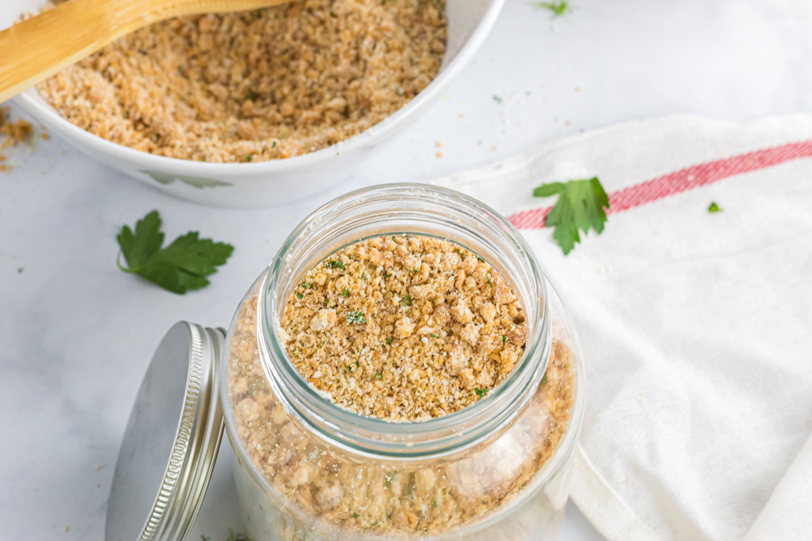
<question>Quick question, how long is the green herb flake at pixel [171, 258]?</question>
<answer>45 mm</answer>
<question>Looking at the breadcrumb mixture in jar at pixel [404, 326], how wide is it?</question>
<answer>72 mm</answer>
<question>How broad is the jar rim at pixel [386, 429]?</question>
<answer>80 mm</answer>
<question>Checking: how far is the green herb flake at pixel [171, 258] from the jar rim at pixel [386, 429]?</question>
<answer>189 mm</answer>
